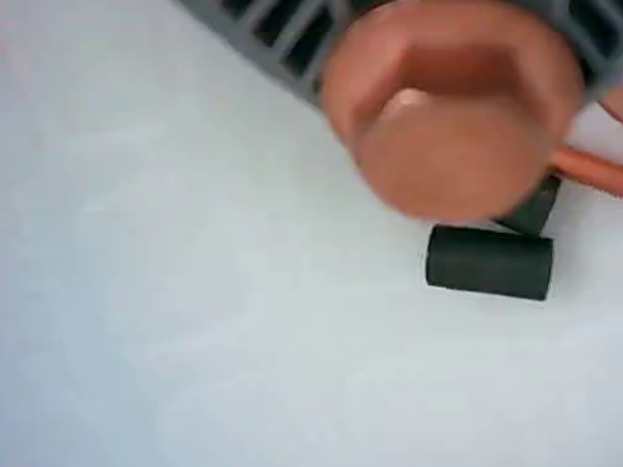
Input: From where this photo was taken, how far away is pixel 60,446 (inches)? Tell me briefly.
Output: Looking through the camera, pixel 60,446 is about 9.7in away.
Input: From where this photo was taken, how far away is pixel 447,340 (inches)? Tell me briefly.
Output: Looking through the camera, pixel 447,340 is about 9.2in away.
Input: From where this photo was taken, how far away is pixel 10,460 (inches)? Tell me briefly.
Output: Looking through the camera, pixel 10,460 is about 9.6in away.
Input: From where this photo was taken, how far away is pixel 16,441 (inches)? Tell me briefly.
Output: Looking through the camera, pixel 16,441 is about 9.6in away.
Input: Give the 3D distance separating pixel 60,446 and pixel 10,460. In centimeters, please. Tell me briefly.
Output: A straight line from pixel 60,446 to pixel 10,460 would be 2.2cm long.
